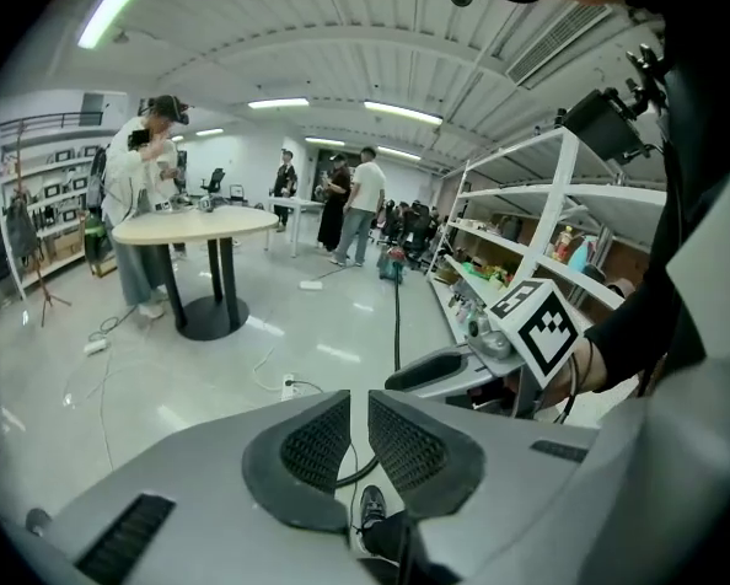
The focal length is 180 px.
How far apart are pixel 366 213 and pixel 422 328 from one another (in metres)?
1.76

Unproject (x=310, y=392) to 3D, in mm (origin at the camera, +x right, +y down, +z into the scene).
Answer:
(-310, 568, 950)

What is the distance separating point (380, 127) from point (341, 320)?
16.930 ft

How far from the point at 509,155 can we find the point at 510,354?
228.7 centimetres

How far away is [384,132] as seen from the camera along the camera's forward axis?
423.6 centimetres

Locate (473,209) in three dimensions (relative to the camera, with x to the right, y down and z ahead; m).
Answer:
(1.977, -1.527, 2.981)

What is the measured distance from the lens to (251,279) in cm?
180.5

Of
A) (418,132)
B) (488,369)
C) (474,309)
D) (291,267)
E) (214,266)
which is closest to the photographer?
(488,369)

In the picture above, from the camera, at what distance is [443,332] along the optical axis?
6.204ft

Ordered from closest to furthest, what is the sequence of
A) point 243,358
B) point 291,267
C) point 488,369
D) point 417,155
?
1. point 488,369
2. point 243,358
3. point 291,267
4. point 417,155

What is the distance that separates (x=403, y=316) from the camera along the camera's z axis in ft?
6.47

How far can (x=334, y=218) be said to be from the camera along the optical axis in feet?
9.43

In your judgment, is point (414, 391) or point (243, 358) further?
point (243, 358)

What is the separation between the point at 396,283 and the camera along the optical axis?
249.6 cm

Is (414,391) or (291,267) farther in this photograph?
(291,267)

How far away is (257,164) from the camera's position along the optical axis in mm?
4472

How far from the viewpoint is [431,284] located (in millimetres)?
3089

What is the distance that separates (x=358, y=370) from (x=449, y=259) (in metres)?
1.87

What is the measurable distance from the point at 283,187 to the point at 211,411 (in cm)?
390.6

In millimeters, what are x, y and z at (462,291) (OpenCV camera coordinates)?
(1263, -15, 2253)

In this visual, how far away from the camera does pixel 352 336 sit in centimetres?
147.9

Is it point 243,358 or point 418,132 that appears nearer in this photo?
point 243,358

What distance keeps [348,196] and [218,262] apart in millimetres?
2163
